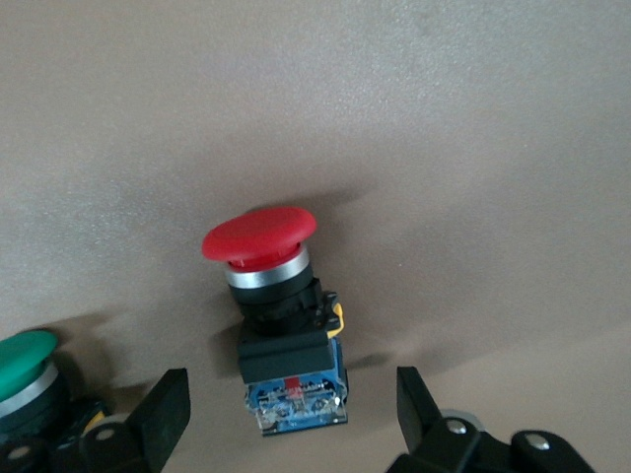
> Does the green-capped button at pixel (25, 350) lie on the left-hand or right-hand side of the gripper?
left
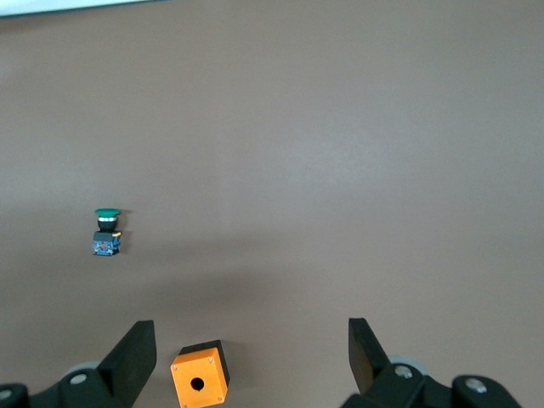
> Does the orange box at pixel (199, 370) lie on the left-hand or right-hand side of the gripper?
left
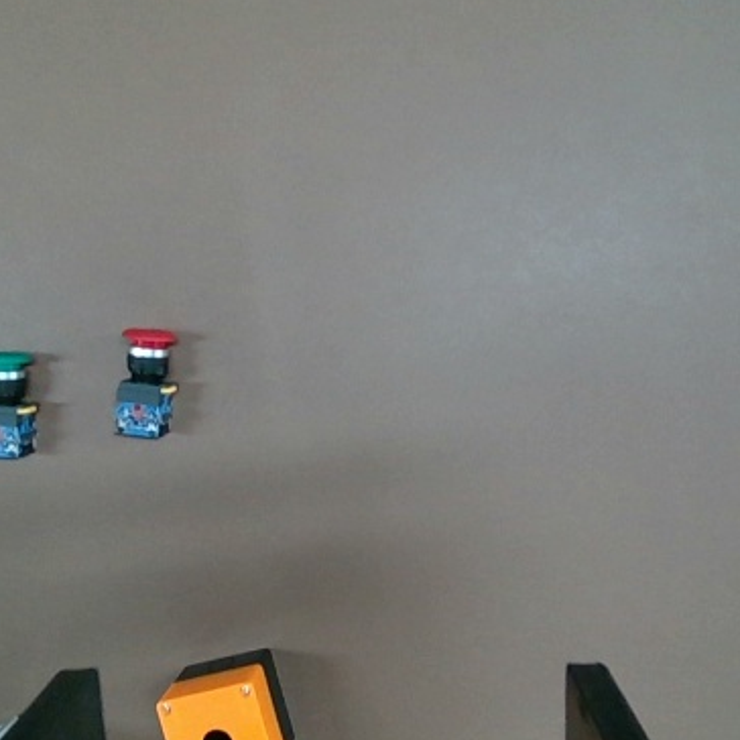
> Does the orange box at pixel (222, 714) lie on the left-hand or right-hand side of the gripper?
left
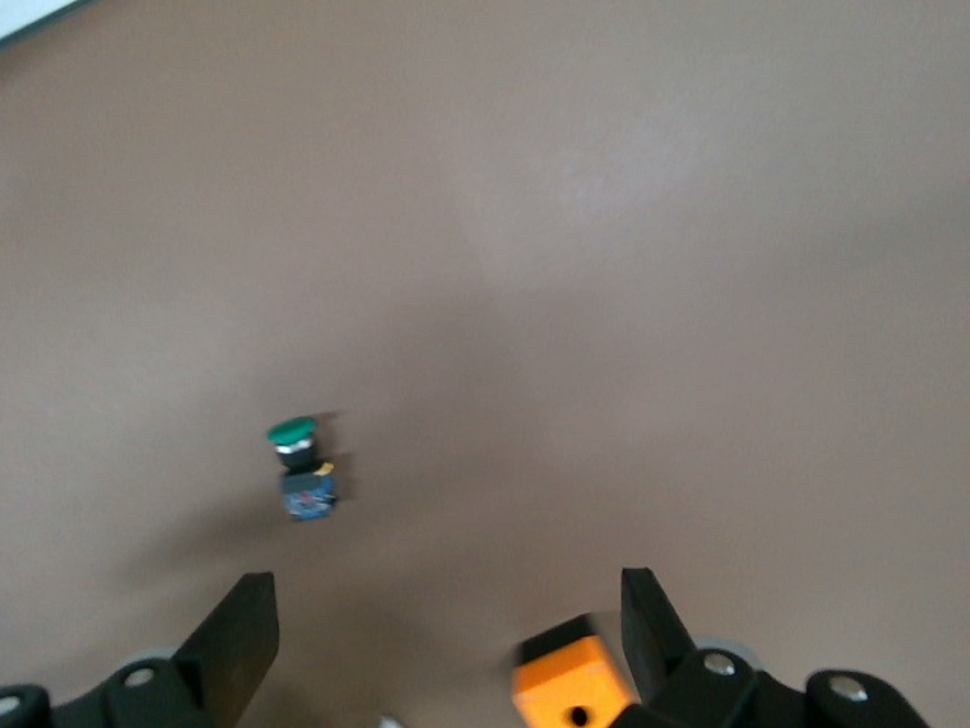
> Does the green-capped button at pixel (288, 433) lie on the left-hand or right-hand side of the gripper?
left
